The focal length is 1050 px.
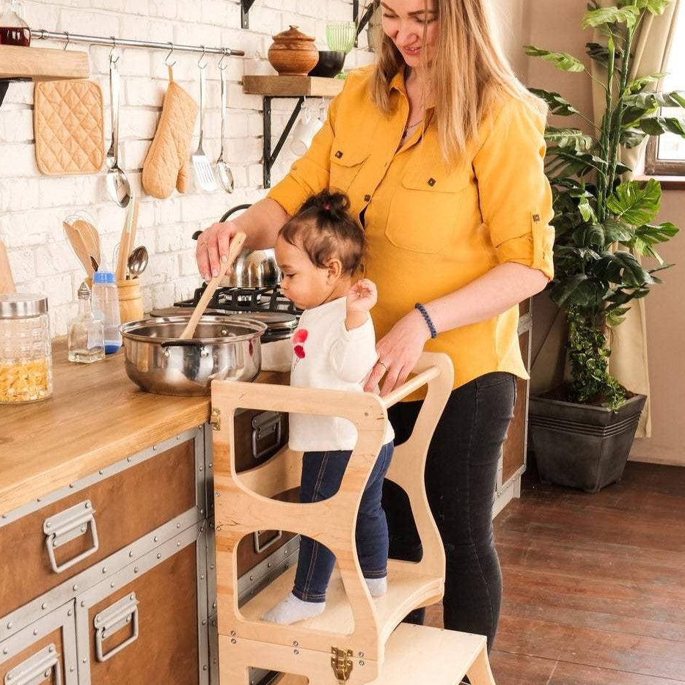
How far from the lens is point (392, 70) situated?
210 centimetres

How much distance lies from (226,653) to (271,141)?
1768 millimetres

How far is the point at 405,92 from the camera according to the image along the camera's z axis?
6.87 ft

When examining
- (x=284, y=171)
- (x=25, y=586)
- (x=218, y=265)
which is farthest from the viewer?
(x=284, y=171)

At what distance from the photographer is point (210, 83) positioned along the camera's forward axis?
9.30 ft

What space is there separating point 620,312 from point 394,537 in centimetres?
229

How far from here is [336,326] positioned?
182cm

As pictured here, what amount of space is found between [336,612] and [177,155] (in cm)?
132

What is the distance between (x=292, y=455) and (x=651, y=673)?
130 cm

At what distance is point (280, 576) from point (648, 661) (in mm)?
1214

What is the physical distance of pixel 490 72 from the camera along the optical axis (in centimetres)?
195

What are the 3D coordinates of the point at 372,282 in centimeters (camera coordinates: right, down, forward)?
(5, -10, 181)

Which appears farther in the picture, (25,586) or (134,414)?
(134,414)

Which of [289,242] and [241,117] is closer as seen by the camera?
[289,242]

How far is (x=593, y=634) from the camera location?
9.66ft

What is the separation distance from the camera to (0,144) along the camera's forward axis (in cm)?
216

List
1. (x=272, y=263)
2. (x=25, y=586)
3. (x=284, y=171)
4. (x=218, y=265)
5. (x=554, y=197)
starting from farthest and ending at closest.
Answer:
(x=554, y=197), (x=284, y=171), (x=272, y=263), (x=218, y=265), (x=25, y=586)

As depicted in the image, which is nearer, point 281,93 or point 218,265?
point 218,265

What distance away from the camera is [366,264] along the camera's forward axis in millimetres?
2065

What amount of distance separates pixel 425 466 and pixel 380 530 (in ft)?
0.63

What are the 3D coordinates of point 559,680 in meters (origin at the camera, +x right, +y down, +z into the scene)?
(0.55, 0.86, 2.68)

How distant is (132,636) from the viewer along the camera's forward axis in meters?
1.70

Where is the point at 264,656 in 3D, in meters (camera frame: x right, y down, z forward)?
(-0.14, 0.55, 1.85)
